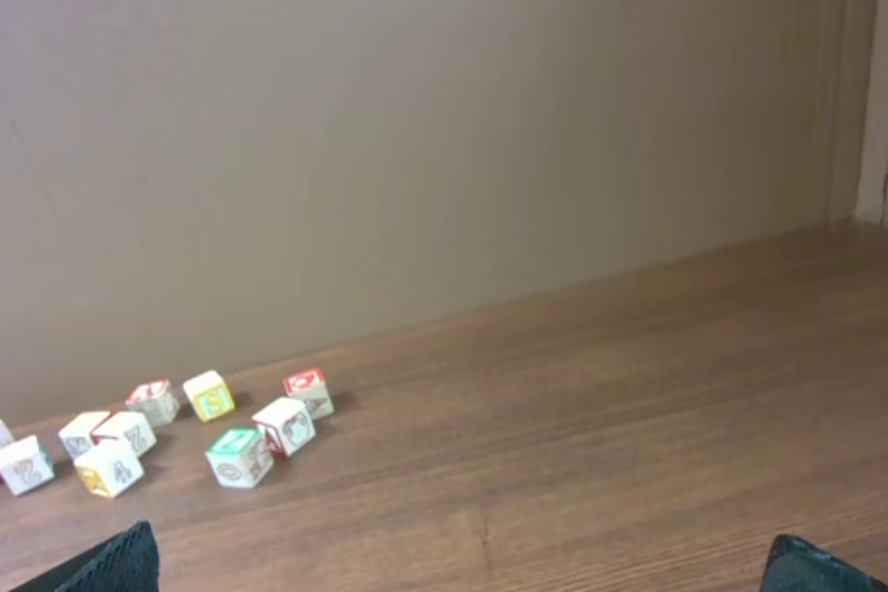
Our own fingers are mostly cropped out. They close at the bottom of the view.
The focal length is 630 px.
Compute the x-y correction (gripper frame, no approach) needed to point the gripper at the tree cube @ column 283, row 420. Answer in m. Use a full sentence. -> To line the gripper up with the tree cube @ column 283, row 420 in its own frame, it should move 0.131 meters left and 0.176 meters down.
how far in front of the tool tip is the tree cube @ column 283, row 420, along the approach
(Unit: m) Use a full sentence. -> Depth-wise, along the approach, the tree cube @ column 283, row 420 lies in front of the fingers by 0.318 meters.
